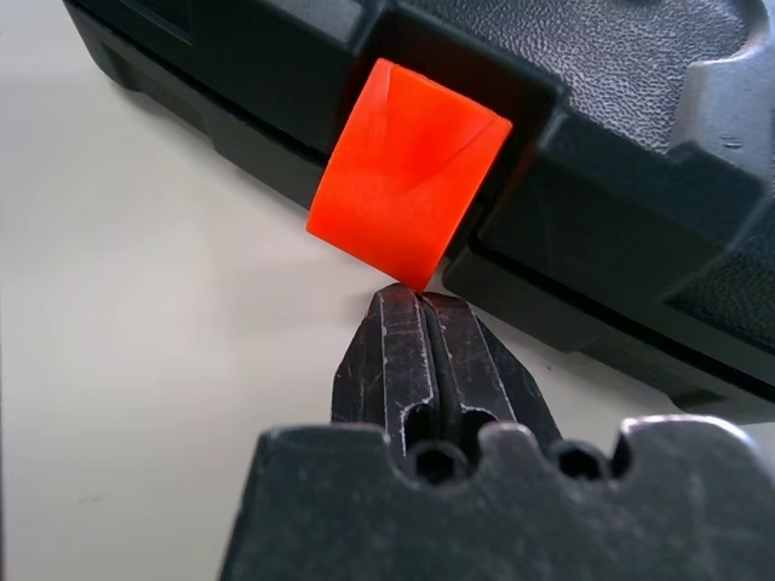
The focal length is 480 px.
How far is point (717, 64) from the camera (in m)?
0.09
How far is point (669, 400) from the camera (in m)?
0.13
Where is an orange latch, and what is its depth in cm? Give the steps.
Location: (407, 168)
Opposite edges: (356, 257), (447, 88)
Apparent size = sqrt((447 - 356)^2 + (257 - 88)^2) = 192 px
Real size: about 3.3 cm
Depth = focal length * real size / apparent size = 480 * 3.3 / 192 = 8.2 cm
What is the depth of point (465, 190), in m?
0.08
